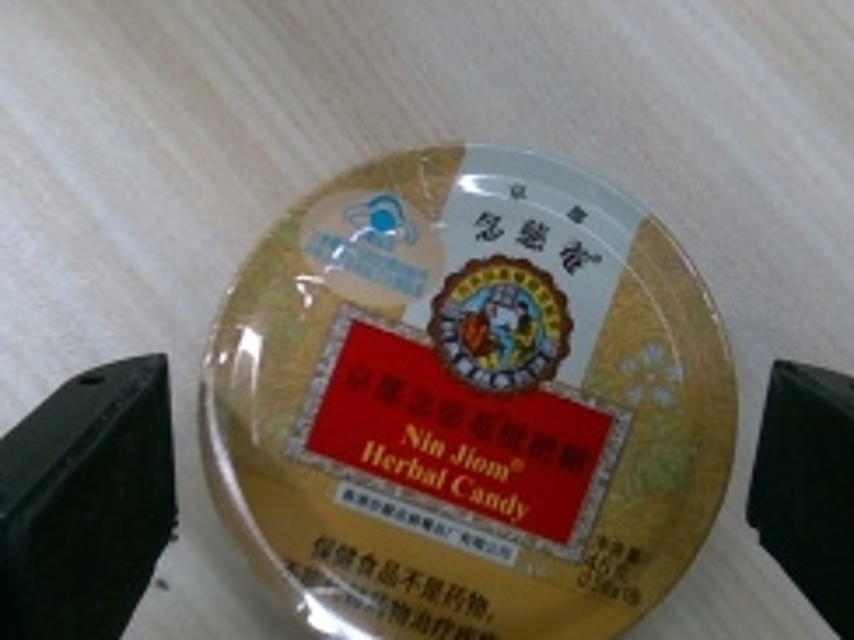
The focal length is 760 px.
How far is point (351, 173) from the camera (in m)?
0.097
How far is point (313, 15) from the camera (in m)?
0.123
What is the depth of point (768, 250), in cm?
12.5
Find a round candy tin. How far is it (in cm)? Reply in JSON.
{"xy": [467, 365], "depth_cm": 9.7}
